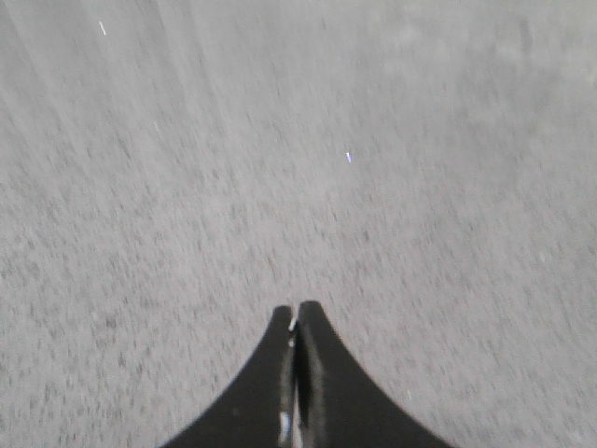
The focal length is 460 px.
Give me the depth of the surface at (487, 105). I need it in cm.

42.1 cm from the camera.

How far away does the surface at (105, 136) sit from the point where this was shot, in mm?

It's 386 mm away.

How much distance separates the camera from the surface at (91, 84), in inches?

Its depth is about 17.3 in.

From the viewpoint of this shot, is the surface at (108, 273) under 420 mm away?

Yes.

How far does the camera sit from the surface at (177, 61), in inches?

It's about 18.5 in away.

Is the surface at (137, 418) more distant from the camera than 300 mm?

No.

